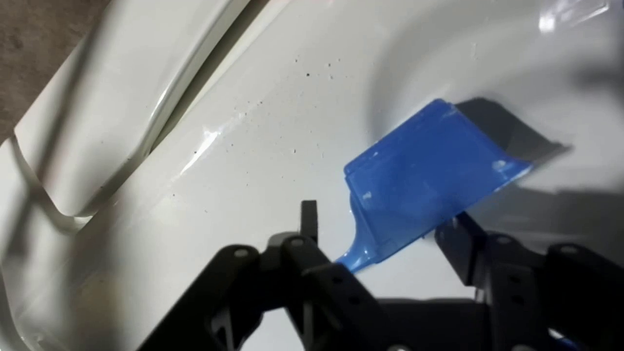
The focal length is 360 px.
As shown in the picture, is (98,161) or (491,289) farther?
(98,161)

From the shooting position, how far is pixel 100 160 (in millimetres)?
256

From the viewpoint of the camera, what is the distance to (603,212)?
0.196 meters

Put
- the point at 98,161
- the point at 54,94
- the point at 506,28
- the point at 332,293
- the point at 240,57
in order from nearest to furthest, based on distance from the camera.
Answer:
the point at 332,293, the point at 506,28, the point at 240,57, the point at 98,161, the point at 54,94

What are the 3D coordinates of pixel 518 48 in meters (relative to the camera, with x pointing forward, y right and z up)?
(0.182, 0.104, 0.066)

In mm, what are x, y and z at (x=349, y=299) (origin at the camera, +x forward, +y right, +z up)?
(88, 9, -30)

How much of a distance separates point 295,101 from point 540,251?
0.166 meters

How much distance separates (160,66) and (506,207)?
23.1 centimetres

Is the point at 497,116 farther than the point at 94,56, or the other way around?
the point at 94,56

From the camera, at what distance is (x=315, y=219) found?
145mm

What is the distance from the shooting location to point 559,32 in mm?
177

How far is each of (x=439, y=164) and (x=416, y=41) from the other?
2.95 inches

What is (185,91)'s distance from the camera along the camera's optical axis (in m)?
0.237

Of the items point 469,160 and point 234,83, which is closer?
point 469,160

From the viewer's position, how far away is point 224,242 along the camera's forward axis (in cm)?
23.3

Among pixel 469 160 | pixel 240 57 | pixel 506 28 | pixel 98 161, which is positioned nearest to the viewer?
pixel 469 160

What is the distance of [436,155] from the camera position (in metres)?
0.155

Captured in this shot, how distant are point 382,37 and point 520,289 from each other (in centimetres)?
14.4

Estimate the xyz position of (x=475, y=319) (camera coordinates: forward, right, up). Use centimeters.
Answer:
(9.0, 4.0, -3.6)

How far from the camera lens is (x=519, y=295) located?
0.294 feet

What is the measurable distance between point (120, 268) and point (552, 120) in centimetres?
28.6

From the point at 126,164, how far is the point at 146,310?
0.106 metres

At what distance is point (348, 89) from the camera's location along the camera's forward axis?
0.199m
